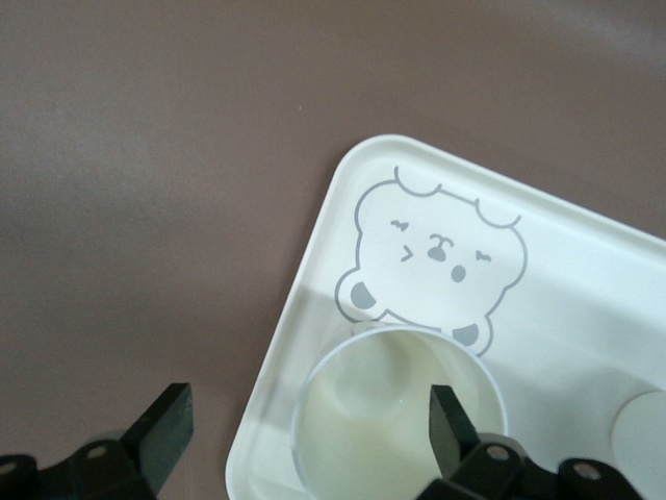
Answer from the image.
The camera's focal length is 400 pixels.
Operator: As viewed from the wrist camera, by how much is the cup @ 386,417 above or below the gripper's line?
A: 1.2 inches down
B: 1.2 inches up
Robot: A
Operator: How far must I push the gripper forward so the fingertips line up with the tray @ 583,272?
A: 0.9 inches
B: 2.9 inches
C: 5.2 inches
D: 1.6 inches
Robot: B
Operator: Distance from the jaw tips to the cup @ 386,417 along the approach axis?
A: 1.4 inches
B: 2.9 inches
C: 2.0 inches
D: 0.9 inches
Robot: C
Operator: how far left right up down to get on the tray @ 583,272
A: 6.1 inches to the left and 1.8 inches down
B: 6.1 inches to the right and 1.8 inches up
C: 6.1 inches to the left and 1.8 inches up
D: 6.1 inches to the right and 1.8 inches down
Robot: B
Operator: how far left or right do the fingers have to go to be in line with the cup @ 386,417
A: 1.5 inches to the right
B: 1.5 inches to the left
Robot: A
